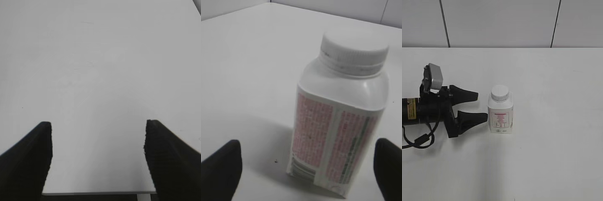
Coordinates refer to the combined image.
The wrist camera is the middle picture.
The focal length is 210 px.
How much farther the surface at (281,84) is than the bottle at (337,138) from the camera: 166mm.
The surface at (323,182) is at a depth of 154mm.
Judging by eye, the surface at (327,104) is 114mm from the camera.
